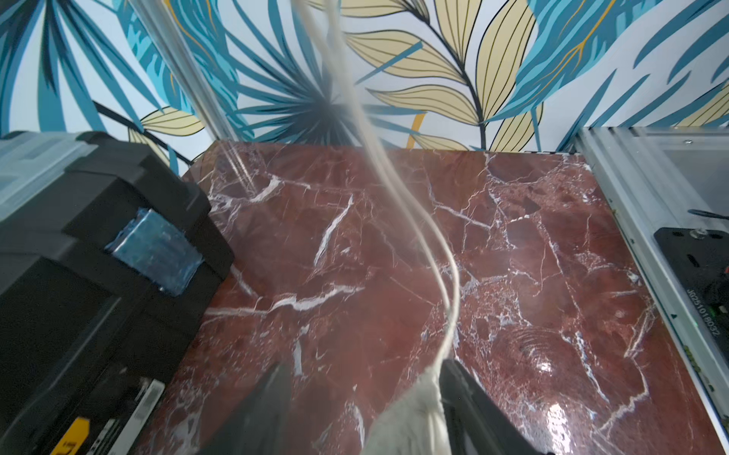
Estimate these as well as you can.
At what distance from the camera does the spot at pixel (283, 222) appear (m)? 0.395 m.
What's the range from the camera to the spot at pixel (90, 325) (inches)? 7.5 in.
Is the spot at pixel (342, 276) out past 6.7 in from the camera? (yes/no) Yes.
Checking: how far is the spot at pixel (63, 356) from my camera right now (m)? 0.178 m.
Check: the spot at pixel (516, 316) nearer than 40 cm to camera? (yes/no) Yes.
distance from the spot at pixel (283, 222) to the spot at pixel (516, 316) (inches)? 13.0 in.
